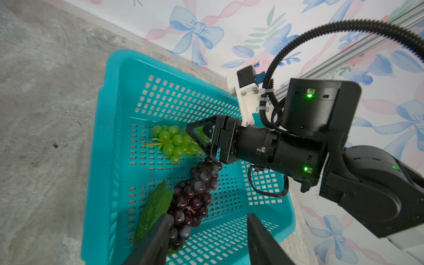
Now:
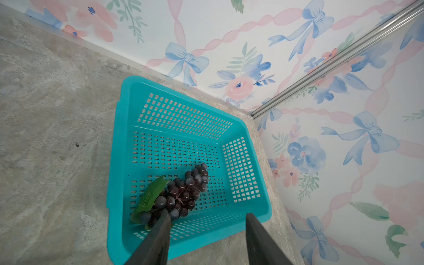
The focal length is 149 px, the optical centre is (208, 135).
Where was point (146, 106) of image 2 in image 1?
[145, 92]
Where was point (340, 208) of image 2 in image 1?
hidden
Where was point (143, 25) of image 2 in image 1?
out of view
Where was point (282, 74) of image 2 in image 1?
[311, 51]
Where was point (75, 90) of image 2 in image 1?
[51, 70]
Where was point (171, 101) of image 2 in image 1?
[177, 86]
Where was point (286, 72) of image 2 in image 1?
[316, 49]
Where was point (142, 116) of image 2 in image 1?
[141, 105]
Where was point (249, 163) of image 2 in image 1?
hidden
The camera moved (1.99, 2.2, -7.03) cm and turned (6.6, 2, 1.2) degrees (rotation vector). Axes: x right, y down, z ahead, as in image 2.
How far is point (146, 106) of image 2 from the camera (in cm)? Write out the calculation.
In image 1: (145, 92)
Lens distortion: small
Corrected for the turn = (145, 92) rotated by (-6.6, -2, -1.2) degrees = (140, 111)
Parallax in x = 140 - 146 = -6 px, too small to triangulate
Depth by eye ≈ 30.2 cm
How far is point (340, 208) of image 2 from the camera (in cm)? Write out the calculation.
In image 1: hidden, so can't triangulate
Depth by eye ≈ 54.3 cm
